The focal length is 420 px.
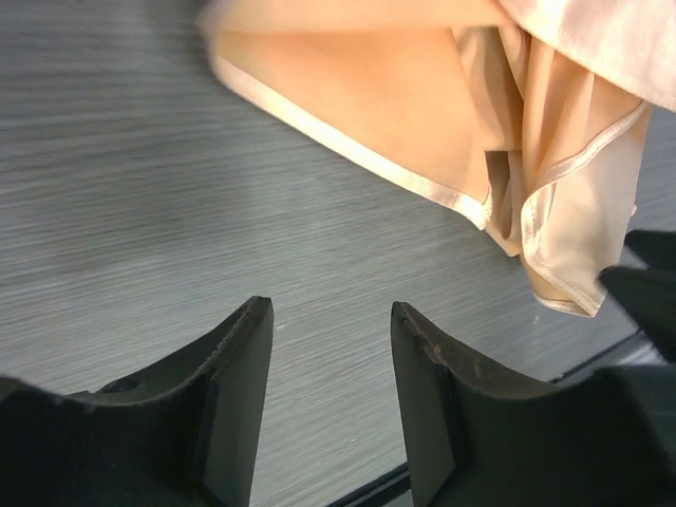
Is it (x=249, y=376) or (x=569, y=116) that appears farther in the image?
(x=569, y=116)

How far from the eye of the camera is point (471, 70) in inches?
8.05

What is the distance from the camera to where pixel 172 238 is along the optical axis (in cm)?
17.2

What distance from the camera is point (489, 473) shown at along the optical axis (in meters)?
0.061

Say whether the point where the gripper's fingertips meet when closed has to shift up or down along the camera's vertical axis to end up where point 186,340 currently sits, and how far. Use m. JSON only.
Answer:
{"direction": "down", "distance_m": 0.022}

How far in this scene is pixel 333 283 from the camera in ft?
0.745

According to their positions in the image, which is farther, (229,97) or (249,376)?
(229,97)

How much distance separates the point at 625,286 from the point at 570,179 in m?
0.063

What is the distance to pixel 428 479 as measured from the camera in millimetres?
90

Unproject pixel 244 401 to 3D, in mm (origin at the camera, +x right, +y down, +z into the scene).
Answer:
(-24, 37, 104)

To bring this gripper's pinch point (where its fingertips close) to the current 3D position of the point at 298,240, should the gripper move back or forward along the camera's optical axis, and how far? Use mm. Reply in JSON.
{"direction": "forward", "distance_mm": 55}

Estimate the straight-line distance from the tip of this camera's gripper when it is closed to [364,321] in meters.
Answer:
0.107

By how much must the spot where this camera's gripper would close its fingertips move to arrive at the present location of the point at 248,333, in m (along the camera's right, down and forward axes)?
(-0.020, 0.002, -0.040)

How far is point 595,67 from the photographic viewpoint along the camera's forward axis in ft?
0.644

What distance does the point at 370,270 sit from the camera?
23.8cm

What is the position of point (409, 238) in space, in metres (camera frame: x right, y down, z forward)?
(0.041, -0.010, 0.244)

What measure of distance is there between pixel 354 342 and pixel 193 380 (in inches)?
7.28

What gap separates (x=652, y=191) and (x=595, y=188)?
22.0cm

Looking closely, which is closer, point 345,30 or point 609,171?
point 345,30

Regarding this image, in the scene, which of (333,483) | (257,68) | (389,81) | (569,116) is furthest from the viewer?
(333,483)

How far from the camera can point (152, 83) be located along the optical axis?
5.78 inches

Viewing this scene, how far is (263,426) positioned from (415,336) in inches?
6.75

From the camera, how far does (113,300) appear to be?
16.9 centimetres

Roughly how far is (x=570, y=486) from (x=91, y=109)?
0.538 ft

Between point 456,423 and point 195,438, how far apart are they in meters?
0.044

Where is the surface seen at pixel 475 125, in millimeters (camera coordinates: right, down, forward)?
(66, -63, 198)

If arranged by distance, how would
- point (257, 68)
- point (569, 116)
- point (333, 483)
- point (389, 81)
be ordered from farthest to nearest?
point (333, 483) > point (569, 116) > point (389, 81) > point (257, 68)
